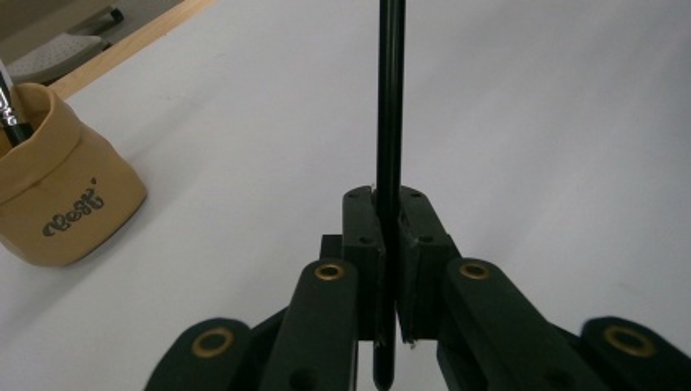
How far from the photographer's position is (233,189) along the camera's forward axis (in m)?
0.229

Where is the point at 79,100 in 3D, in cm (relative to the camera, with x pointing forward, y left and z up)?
(32.6, 24.9, 8.8)

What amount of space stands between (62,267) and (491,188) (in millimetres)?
266

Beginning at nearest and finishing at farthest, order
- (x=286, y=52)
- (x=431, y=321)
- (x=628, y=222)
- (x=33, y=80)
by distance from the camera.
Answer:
(x=431, y=321) < (x=628, y=222) < (x=286, y=52) < (x=33, y=80)

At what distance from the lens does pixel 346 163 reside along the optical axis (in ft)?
0.728

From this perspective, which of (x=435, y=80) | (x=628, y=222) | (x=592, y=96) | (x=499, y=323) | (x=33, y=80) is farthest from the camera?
(x=33, y=80)

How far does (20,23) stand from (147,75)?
3.697 ft

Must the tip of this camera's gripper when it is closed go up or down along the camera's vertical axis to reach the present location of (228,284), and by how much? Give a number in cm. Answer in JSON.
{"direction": "down", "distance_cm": 4.2}

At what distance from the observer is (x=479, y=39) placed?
0.852 feet

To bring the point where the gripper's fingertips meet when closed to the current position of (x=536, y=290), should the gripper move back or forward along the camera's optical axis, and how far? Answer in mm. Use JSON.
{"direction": "forward", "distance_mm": 46}

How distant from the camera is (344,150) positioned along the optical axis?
228 millimetres

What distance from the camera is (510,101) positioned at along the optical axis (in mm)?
222

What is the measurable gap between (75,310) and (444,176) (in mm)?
227

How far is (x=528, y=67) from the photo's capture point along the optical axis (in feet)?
0.771

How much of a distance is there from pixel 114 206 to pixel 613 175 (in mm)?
284

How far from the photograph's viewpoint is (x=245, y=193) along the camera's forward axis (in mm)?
226

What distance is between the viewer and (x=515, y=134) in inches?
8.19

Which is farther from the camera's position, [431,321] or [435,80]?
[435,80]

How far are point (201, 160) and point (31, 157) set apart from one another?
9.3 centimetres

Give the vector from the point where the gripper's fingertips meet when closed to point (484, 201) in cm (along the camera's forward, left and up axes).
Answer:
(7.6, -6.5, 0.4)

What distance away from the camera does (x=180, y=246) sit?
21.3 centimetres

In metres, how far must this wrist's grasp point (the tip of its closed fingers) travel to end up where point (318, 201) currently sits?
0.101

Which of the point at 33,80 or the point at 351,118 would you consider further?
the point at 33,80

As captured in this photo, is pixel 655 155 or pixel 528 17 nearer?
pixel 655 155

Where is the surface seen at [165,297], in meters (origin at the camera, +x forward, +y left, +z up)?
(0.197, 0.101, -0.057)

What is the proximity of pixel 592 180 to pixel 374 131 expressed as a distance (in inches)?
4.94

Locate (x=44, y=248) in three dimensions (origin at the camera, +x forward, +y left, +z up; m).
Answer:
(0.201, 0.172, -0.031)
